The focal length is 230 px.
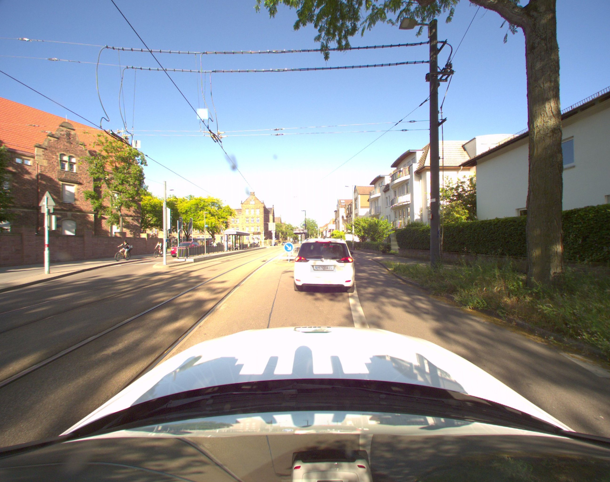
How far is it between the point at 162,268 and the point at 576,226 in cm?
1823

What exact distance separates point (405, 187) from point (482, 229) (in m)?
17.8

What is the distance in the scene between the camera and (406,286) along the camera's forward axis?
7809 millimetres

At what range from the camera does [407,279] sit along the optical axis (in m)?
8.62

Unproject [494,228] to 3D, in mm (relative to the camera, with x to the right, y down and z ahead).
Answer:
(7842, -461, 9660)

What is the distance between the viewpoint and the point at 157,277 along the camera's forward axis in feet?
34.3

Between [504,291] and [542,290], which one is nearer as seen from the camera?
[542,290]

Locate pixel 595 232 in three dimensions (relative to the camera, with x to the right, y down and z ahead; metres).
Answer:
(7.82, -0.19, 6.22)

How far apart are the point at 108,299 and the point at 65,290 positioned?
297cm

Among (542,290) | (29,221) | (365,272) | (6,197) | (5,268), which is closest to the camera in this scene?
(542,290)

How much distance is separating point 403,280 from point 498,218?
503cm

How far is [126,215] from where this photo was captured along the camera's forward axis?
36757 mm

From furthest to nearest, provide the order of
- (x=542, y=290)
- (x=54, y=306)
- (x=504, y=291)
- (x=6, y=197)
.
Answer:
(x=6, y=197) → (x=54, y=306) → (x=504, y=291) → (x=542, y=290)

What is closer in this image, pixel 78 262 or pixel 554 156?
pixel 554 156

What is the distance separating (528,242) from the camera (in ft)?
15.5

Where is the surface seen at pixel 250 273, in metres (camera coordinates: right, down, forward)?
(-2.90, 1.64, 11.33)

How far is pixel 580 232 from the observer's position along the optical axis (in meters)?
6.56

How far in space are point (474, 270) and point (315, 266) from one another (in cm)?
400

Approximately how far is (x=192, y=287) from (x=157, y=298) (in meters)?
1.54

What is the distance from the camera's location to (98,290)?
7.97 metres

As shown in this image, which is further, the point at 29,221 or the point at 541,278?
the point at 29,221

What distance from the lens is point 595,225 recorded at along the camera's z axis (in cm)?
626

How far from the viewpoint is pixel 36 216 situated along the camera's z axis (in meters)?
28.5
